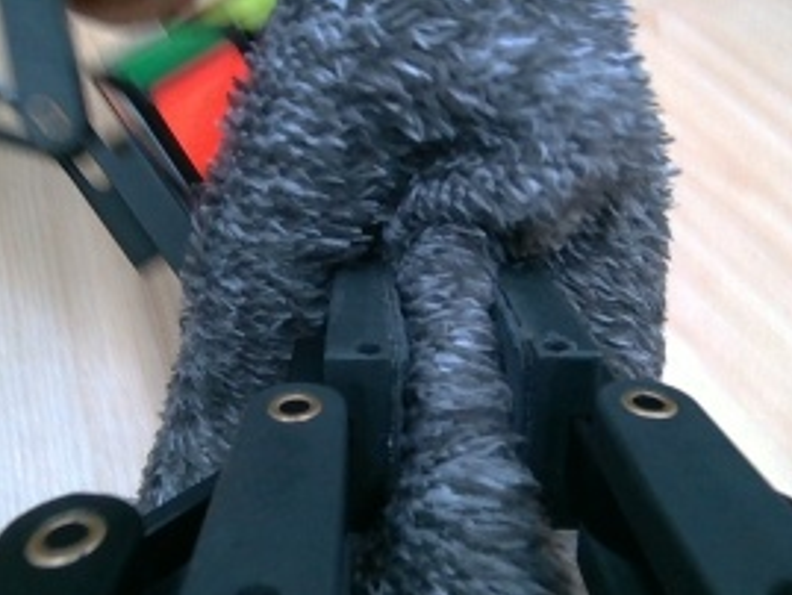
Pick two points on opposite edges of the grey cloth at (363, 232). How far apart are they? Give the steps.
True span ≈ 7.5 cm
Endpoints: (201, 200), (663, 292)
Apparent span = sqrt((663 - 201)^2 + (292 - 200)^2) = 471 px
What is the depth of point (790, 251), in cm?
27.7
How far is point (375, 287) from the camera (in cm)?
9.1
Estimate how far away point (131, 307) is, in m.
0.224
